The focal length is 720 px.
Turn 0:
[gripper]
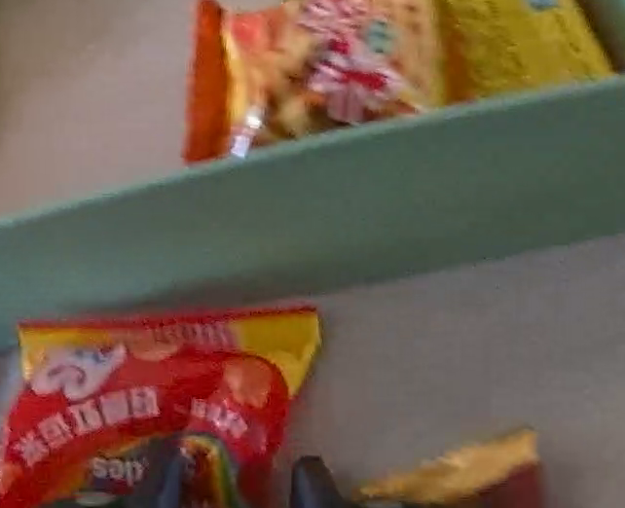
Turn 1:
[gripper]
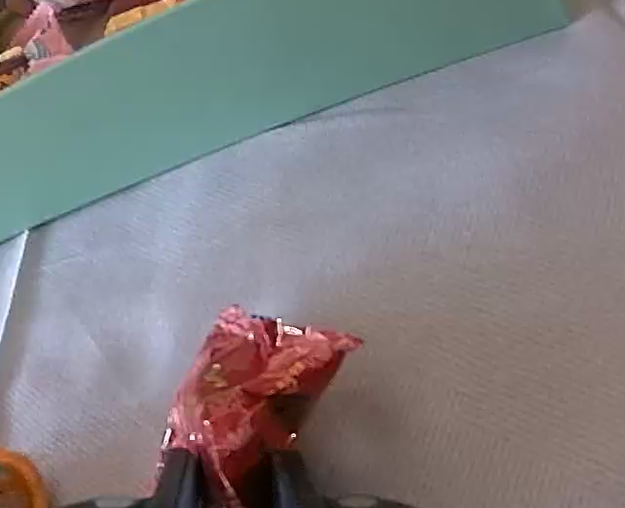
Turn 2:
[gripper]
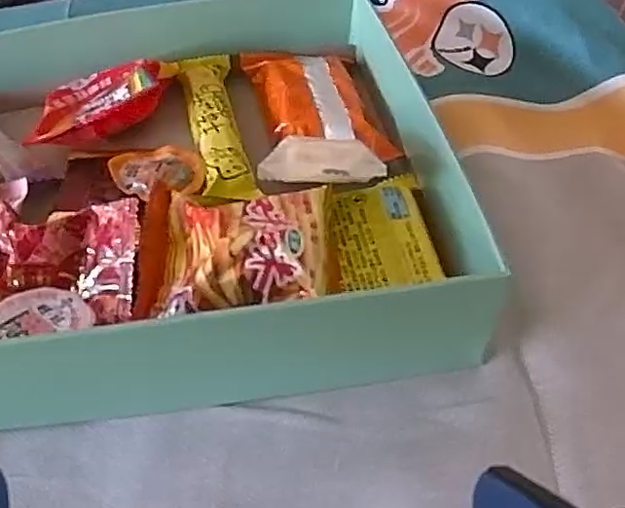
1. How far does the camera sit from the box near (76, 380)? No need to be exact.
Approximately 10 inches.
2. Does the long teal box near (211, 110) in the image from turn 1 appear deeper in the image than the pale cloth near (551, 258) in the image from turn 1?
Yes.
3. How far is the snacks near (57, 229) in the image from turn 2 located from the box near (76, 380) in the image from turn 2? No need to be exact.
Approximately 3 inches.
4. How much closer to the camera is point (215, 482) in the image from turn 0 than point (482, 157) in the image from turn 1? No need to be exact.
3 inches.
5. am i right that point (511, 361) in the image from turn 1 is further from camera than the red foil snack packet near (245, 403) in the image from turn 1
Yes.
